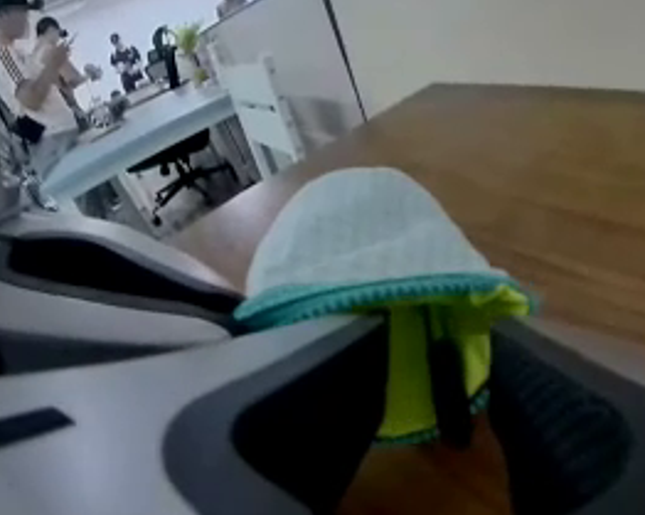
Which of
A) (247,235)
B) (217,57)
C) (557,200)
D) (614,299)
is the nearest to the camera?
(614,299)

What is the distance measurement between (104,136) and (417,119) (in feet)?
4.581

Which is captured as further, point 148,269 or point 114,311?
point 148,269

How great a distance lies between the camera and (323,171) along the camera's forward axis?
0.449m

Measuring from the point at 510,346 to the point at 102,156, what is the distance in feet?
4.157

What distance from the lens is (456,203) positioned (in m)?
0.291

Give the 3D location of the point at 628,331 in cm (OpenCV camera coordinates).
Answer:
(14.6, 4.9, 15.1)

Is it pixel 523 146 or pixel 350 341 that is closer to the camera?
pixel 350 341

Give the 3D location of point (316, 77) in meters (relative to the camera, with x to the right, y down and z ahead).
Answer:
(-0.035, -0.466, 0.920)

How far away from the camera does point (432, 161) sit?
35.9cm

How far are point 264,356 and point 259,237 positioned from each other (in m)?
0.306

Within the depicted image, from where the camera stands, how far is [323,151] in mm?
501

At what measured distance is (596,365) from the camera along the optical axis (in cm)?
6.9

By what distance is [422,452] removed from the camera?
17.2 centimetres

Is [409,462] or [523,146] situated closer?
[409,462]

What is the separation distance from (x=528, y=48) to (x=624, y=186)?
0.268 m

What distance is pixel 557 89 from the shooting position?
14.00 inches

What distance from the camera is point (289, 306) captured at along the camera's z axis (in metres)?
0.126

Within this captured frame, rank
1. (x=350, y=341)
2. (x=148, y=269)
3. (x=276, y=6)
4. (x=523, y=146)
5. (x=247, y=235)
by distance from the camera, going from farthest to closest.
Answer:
(x=276, y=6) > (x=247, y=235) > (x=523, y=146) > (x=148, y=269) > (x=350, y=341)

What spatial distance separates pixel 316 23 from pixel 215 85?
2.896 ft

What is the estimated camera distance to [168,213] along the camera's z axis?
2781 mm

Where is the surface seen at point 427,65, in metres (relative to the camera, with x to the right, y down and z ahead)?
(0.165, -0.316, 0.544)

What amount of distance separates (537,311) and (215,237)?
1.123 ft
